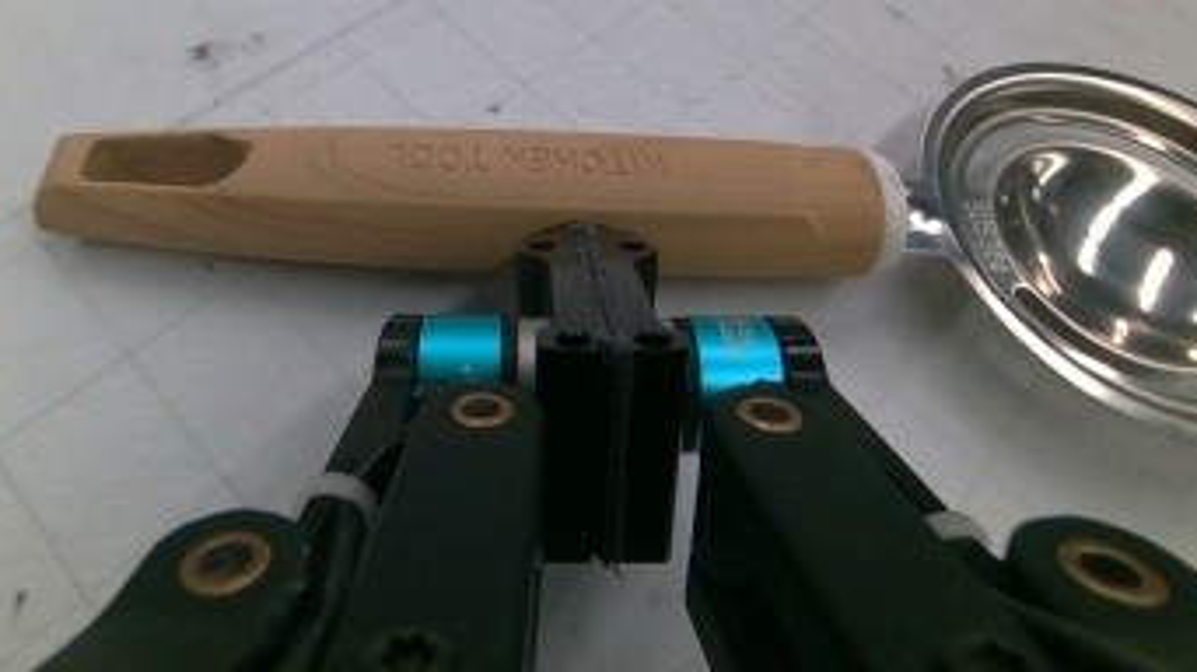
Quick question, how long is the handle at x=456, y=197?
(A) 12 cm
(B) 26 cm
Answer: A
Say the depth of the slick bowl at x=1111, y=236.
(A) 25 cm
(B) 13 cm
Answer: B
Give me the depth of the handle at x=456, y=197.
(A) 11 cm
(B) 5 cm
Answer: A
